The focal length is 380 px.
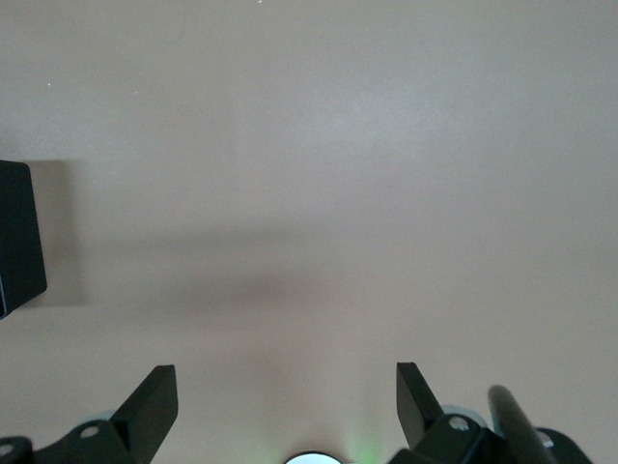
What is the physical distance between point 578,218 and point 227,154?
59.4 centimetres

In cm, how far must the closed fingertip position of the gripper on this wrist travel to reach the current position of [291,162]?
47.9

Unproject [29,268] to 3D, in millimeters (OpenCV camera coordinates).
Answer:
(-455, 56, 597)

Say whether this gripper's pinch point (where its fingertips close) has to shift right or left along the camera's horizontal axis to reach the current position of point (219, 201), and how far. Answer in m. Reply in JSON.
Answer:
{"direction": "left", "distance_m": 0.142}

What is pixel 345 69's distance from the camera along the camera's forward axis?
583mm

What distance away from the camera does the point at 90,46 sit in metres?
0.58

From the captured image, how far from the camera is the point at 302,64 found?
0.58 metres

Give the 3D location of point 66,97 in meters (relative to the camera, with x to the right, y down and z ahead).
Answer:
(-0.394, -0.219, 0.595)

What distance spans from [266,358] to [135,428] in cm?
57.7

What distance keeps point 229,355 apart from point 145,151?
37.9 centimetres

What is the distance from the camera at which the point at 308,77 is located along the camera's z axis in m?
0.59

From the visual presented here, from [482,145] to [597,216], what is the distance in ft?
0.76

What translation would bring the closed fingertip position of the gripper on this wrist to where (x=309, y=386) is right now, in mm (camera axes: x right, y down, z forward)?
(7, 218, 514)

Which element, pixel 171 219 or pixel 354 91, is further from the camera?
pixel 171 219

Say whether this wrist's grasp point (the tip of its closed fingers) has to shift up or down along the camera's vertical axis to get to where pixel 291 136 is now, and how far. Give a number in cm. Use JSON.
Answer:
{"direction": "up", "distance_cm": 21.5}

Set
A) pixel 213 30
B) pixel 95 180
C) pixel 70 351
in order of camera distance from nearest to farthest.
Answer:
1. pixel 213 30
2. pixel 95 180
3. pixel 70 351

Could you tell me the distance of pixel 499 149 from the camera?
0.60m

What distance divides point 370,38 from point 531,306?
525 mm

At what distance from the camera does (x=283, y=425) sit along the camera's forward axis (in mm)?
693

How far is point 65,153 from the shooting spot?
61.0cm

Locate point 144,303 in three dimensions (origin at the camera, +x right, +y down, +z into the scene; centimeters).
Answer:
(-29.4, 12.2, 65.4)

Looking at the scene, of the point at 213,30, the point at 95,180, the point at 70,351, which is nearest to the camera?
the point at 213,30

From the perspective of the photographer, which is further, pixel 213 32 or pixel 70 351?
pixel 70 351

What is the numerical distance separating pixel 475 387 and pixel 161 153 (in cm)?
68.4

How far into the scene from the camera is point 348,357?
2.188ft

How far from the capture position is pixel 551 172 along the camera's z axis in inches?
23.89

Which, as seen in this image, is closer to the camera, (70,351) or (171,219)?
(171,219)
